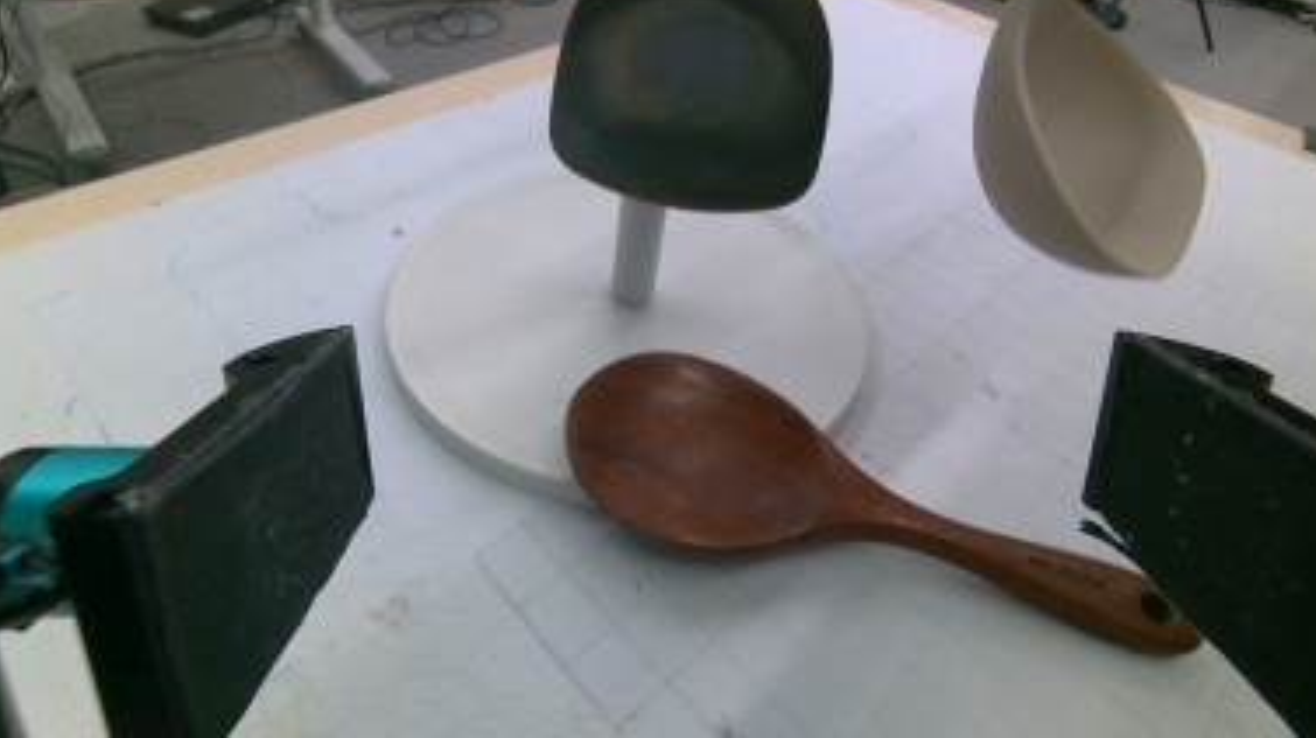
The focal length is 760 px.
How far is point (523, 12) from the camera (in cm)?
218.7
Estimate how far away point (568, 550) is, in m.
0.255
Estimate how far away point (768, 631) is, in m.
0.239
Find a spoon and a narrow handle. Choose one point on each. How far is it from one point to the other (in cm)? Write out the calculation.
Spoon: at (698, 456), depth ≈ 26.3 cm
Narrow handle: at (1090, 592), depth ≈ 24.0 cm
Offset in the image plane ≈ 13.0 cm
Depth offset = 26.3 - 24.0 = 2.3 cm
Straight-line distance = √(offset in the image plane² + depth offset²) = √(13.0² + 2.3²) = 13.2 cm
